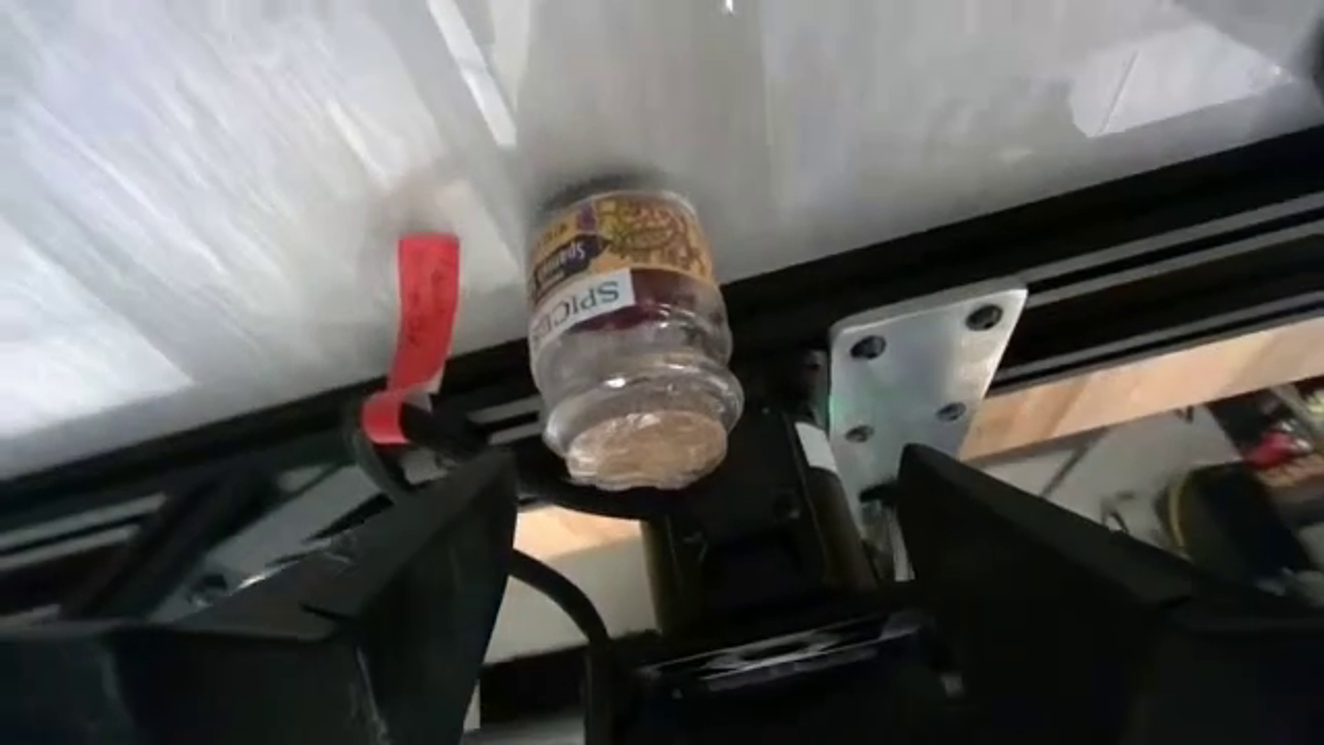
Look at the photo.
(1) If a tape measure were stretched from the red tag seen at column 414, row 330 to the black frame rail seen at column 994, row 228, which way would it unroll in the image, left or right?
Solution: Right
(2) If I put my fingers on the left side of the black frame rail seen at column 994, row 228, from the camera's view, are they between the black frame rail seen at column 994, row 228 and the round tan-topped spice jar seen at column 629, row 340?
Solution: Yes
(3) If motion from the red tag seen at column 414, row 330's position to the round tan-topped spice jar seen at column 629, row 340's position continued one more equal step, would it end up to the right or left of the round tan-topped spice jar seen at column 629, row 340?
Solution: Right
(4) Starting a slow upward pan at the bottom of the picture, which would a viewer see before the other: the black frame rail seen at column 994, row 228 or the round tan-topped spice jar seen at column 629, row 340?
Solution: The round tan-topped spice jar
